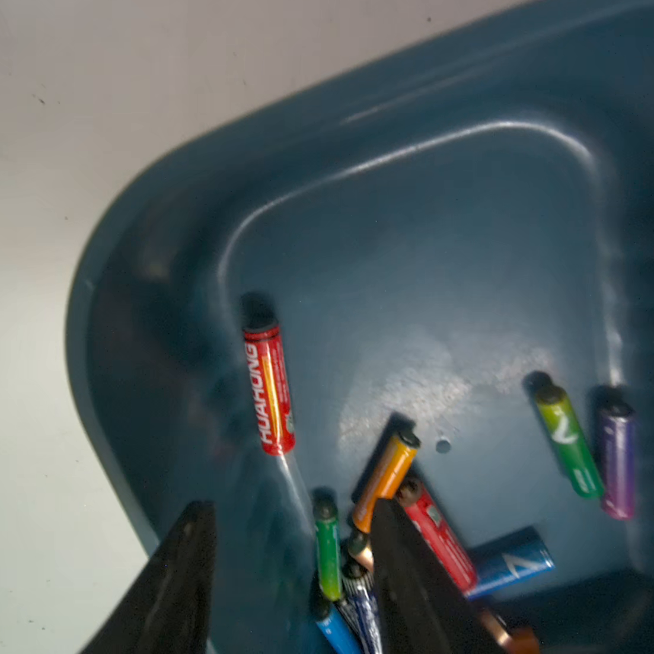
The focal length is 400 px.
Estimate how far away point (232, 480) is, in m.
0.137
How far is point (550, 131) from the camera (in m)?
0.120
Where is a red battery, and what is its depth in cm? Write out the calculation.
Pixel: (414, 499)
Opposite edges: (403, 482), (473, 586)
Size in pixels = √((473 - 403)² + (586 - 482)²) = 125 px
Real size ≈ 5.3 cm
Depth = focal length × real size / size in pixels = 400 × 5.3 / 125 = 17.0 cm
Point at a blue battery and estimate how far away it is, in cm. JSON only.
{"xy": [513, 558], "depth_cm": 16.7}
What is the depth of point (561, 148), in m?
0.121
